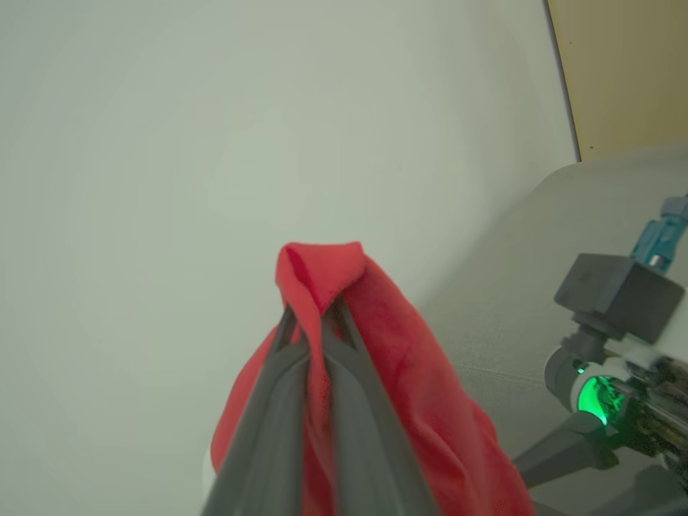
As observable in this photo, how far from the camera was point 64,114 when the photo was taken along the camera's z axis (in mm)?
388

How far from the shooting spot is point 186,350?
1.637ft

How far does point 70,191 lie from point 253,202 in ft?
0.820

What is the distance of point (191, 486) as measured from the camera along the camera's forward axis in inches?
19.59

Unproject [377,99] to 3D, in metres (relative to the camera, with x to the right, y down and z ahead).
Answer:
(0.071, -0.338, 0.741)

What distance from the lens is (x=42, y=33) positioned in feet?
1.212

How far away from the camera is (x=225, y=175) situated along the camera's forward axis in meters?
0.530

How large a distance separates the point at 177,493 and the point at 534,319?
584mm

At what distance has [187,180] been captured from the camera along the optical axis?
492 millimetres

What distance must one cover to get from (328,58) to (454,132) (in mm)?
419

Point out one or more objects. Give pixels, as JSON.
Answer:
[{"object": "red cloth", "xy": [380, 337]}]

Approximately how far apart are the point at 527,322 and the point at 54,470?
0.668 m

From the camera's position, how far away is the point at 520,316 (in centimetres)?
56.4

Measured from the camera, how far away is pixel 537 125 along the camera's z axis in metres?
1.189

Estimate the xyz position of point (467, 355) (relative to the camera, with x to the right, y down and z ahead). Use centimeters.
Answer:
(18.6, 14.9, 54.1)

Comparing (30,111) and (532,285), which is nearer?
(30,111)

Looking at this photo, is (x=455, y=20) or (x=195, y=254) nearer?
(x=195, y=254)
